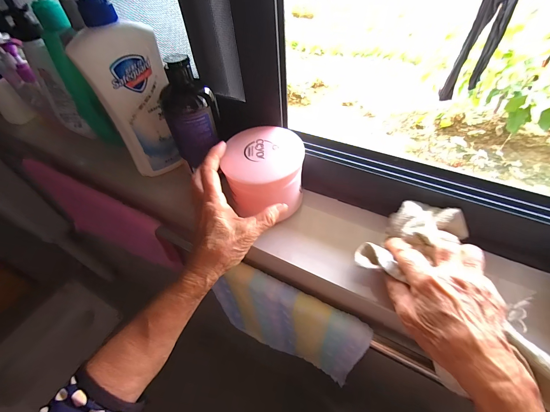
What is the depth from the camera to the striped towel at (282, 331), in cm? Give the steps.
Edges: (218, 280), (360, 358)
Real size across the view ≈ 24.6 cm
Apparent size = √((360 - 218)² + (358 - 280)²) = 162 px
Focal length ≈ 260 px
Depth = focal length · real size / apparent size = 260 · 24.6 / 162 = 39.5 cm
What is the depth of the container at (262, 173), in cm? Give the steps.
Edges: (280, 127), (280, 220)
Real size across the view ≈ 12.0 cm
Apparent size = 220 - 127 = 93 px
Depth = focal length · real size / apparent size = 260 · 12.0 / 93 = 33.5 cm
